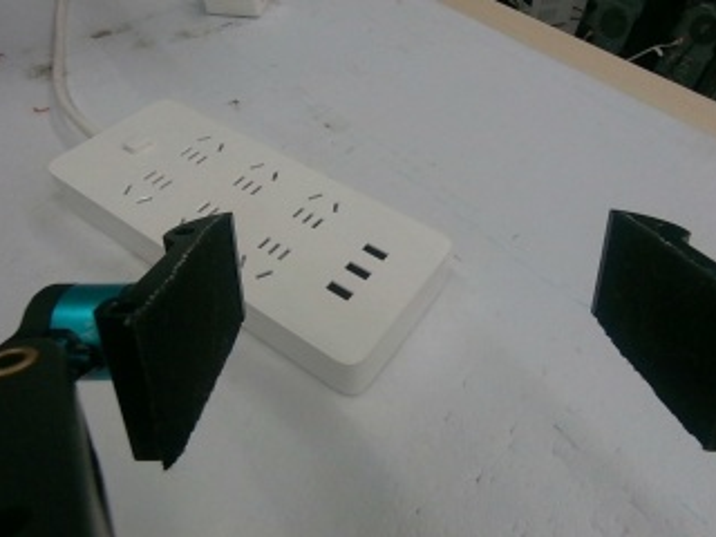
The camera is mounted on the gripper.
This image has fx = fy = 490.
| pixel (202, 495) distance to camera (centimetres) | 19 |
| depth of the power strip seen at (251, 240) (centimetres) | 24 |
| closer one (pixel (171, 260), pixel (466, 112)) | pixel (171, 260) |
